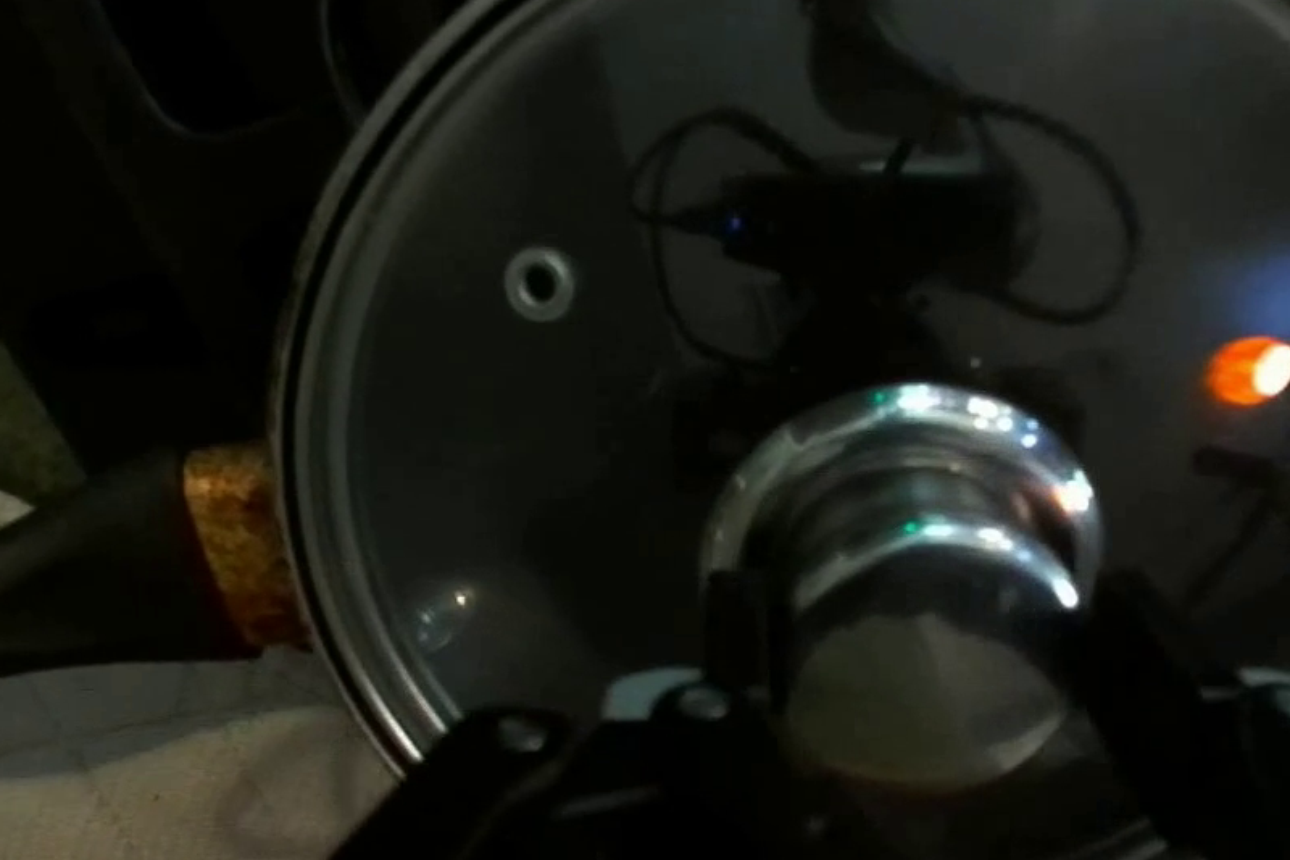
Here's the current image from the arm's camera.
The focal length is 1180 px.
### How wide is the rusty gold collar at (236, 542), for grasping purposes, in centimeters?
1.3 centimeters

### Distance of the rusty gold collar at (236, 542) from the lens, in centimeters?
19.3 centimeters

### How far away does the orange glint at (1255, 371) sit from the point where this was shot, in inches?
7.2 inches

